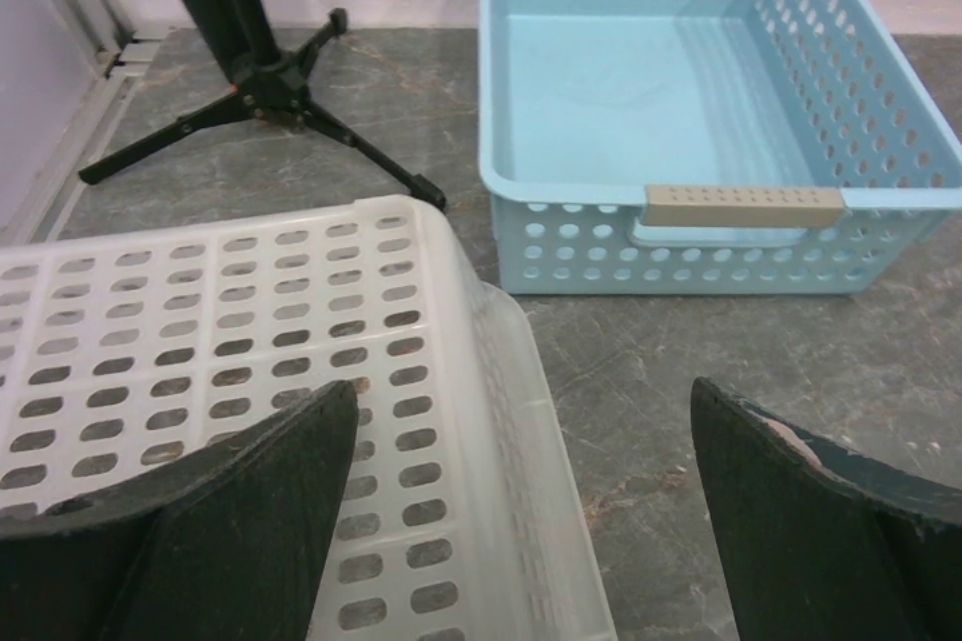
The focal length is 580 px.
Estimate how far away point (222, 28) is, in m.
0.326
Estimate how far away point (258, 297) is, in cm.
16.8
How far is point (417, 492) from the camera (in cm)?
13.7
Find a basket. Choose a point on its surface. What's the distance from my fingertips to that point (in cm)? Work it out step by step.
Where the fingertips would meet: at (522, 394), depth: about 14.9 cm
Basket: at (723, 154), depth: about 36.1 cm
Forward = object depth - fingertip depth = 36.1 - 14.9 = 21.2 cm
Right of the fingertips: about 12.3 cm
Down from the fingertips: about -12.4 cm
Total distance = sqrt(forward^2 + right^2 + down^2) = sqrt(21.2^2 + 12.3^2 + (-12.4)^2) = 27.5 cm
